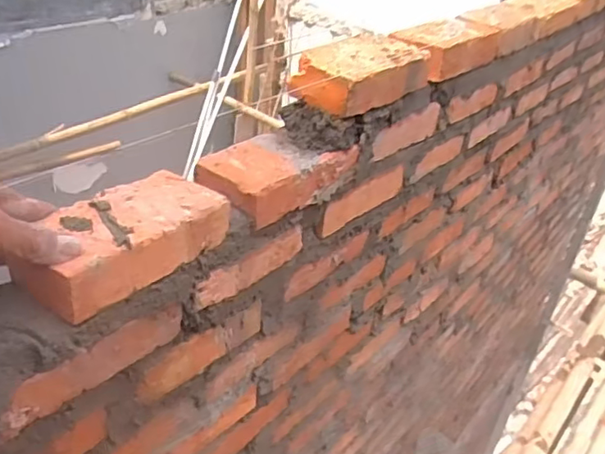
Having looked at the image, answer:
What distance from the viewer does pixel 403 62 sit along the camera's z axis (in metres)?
0.588

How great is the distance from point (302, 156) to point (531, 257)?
112.1 centimetres

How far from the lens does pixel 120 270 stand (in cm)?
40.9

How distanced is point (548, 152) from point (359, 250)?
0.683 meters

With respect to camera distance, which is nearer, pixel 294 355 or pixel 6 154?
pixel 294 355

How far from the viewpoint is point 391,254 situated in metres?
0.763

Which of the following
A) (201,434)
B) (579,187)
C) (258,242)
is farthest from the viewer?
(579,187)

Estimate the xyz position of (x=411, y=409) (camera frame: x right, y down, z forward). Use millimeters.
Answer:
(224, 374, 1218)

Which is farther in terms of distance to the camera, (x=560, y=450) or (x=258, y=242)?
(x=560, y=450)

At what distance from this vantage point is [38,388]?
1.284 ft

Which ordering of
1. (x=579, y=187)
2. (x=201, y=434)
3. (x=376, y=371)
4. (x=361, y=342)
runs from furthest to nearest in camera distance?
(x=579, y=187), (x=376, y=371), (x=361, y=342), (x=201, y=434)

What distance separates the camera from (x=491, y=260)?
1.182 m

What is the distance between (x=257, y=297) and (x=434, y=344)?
2.163 feet

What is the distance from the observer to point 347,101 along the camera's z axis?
544 millimetres

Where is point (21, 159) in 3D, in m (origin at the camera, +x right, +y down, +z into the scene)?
(-1.218, -0.293, 2.579)

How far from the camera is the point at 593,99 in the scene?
1.271 meters

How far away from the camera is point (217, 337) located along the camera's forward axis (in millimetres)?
528

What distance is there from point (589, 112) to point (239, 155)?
40.56 inches

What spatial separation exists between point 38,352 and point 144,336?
0.086m

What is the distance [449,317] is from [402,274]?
34.3cm

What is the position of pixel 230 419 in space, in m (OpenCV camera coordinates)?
(-0.074, 0.200, 0.617)

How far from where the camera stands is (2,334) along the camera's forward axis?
14.83 inches
